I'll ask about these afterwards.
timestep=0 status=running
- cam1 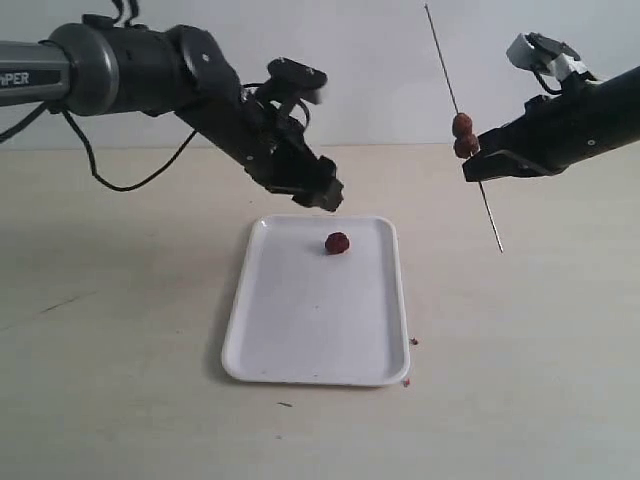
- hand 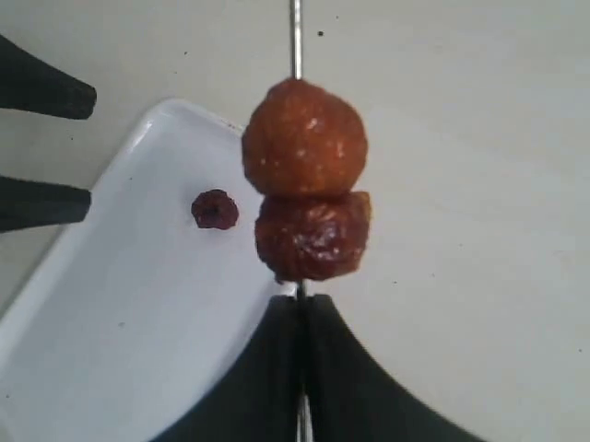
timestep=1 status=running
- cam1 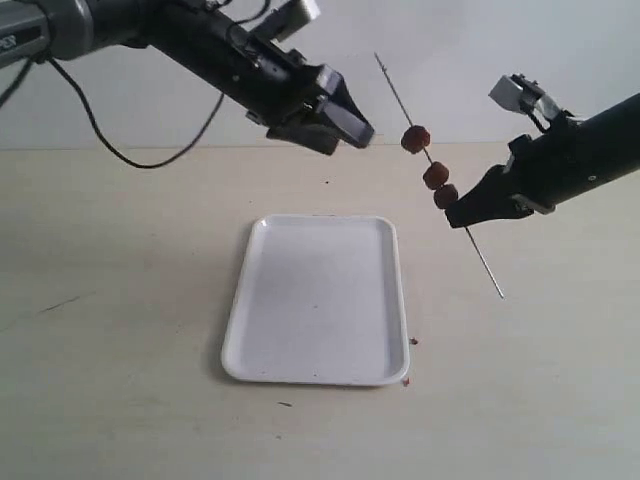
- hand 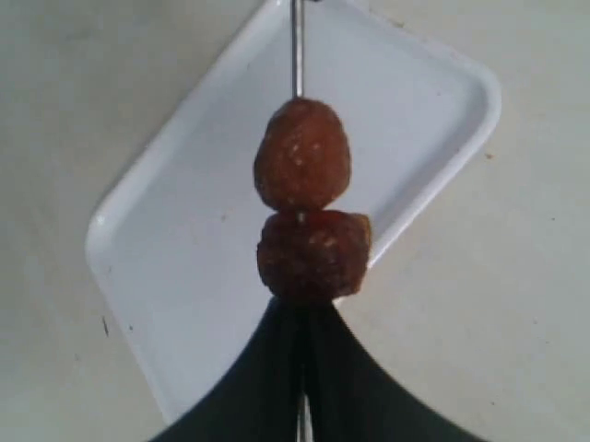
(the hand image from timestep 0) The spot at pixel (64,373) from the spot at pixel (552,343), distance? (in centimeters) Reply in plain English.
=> Going straight from the spot at pixel (64,373) to the spot at pixel (552,343) covers 29.5 centimeters.
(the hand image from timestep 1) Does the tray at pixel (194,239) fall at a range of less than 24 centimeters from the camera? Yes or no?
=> No.
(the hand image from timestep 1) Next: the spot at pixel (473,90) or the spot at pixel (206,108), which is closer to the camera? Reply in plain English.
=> Of the spot at pixel (473,90) and the spot at pixel (206,108), the shallower in depth is the spot at pixel (473,90).
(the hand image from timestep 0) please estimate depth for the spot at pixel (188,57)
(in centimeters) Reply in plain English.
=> Looking through the camera, the spot at pixel (188,57) is about 38.1 centimeters away.
